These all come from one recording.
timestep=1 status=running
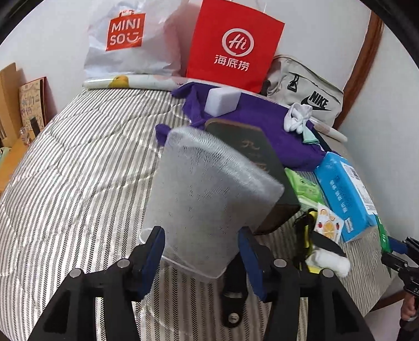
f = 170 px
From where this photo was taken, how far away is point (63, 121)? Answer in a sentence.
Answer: The camera is separated from point (63, 121) by 0.225 m.
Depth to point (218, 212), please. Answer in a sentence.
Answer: Point (218, 212) appears at a camera distance of 0.109 m.
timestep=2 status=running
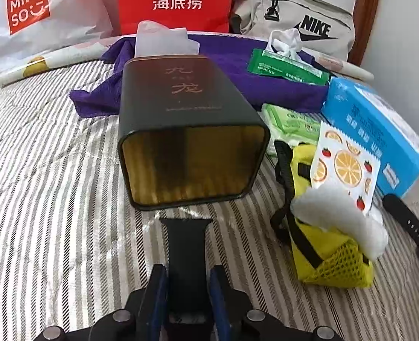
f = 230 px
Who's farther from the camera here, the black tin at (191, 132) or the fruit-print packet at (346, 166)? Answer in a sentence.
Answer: Of the pair the black tin at (191, 132) and the fruit-print packet at (346, 166), the one farther out is the fruit-print packet.
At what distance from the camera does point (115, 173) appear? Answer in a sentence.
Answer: The z-distance from the camera to point (115, 173) is 0.165 m.
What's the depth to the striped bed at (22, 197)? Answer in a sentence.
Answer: In this image, the depth of the striped bed at (22, 197) is roughly 0.139 m.
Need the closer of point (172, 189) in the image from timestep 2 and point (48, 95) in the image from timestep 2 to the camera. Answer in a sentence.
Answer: The nearer to the camera, of point (172, 189) in the image from timestep 2 and point (48, 95) in the image from timestep 2, is point (172, 189) in the image from timestep 2.
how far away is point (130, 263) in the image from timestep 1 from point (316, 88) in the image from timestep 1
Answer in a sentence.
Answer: Point (316, 88) in the image from timestep 1 and point (130, 263) in the image from timestep 1 are 0.630 m apart.
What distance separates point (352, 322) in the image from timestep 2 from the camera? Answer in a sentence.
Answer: Point (352, 322) in the image from timestep 2 has a depth from the camera of 0.104 m.
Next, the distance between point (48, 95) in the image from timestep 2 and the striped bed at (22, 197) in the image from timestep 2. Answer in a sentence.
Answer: A string stretched from point (48, 95) in the image from timestep 2 to the striped bed at (22, 197) in the image from timestep 2 would measure 0.189 m.
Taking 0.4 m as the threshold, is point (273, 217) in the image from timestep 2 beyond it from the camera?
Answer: No
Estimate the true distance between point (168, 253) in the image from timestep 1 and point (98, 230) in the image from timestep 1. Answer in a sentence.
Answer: Point (98, 230) in the image from timestep 1 lies at a distance from point (168, 253) in the image from timestep 1 of about 0.073 m.
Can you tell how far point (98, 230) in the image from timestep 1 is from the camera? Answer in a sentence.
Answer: Measured from the camera, point (98, 230) in the image from timestep 1 is 0.131 m away.
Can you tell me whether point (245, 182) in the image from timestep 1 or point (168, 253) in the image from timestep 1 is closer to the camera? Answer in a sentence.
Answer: Of point (245, 182) in the image from timestep 1 and point (168, 253) in the image from timestep 1, the lower depth value goes to point (245, 182) in the image from timestep 1.
